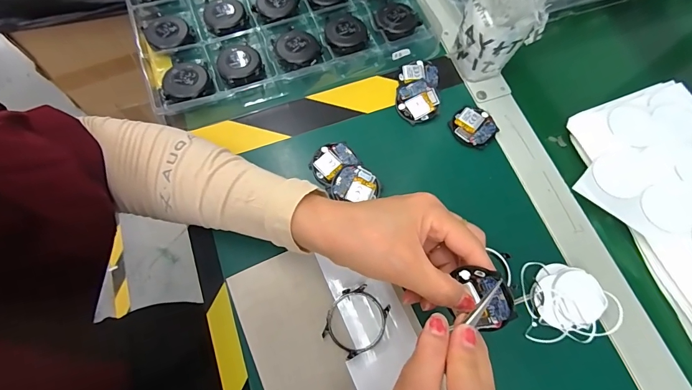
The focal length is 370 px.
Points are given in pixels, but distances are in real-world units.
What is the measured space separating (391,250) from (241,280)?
147mm

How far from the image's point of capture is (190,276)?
103.8 cm

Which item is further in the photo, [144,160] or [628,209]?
[628,209]

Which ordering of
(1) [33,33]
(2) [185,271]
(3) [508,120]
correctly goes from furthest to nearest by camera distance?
(2) [185,271]
(1) [33,33]
(3) [508,120]

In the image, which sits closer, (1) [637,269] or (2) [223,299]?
(2) [223,299]

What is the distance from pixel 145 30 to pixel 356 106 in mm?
231

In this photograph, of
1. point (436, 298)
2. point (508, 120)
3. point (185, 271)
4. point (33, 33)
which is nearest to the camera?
point (436, 298)

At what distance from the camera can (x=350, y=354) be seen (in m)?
0.283

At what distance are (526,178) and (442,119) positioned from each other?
96mm

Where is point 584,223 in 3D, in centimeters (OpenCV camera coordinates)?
(21.7, 2.6, 33.3)

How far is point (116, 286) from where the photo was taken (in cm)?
103.4

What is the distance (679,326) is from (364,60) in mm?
369

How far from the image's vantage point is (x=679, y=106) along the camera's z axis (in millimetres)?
355

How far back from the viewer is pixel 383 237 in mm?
220

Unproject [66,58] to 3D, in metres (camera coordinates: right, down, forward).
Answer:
(-0.596, -0.292, 0.782)

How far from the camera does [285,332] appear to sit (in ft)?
0.952

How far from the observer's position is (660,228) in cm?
31.2

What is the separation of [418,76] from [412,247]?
0.221 metres

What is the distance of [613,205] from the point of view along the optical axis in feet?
1.056

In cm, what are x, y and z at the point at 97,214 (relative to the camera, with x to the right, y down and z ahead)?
(-17.2, 1.3, 25.3)

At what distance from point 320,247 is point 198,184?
0.345 ft

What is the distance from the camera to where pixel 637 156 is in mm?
337
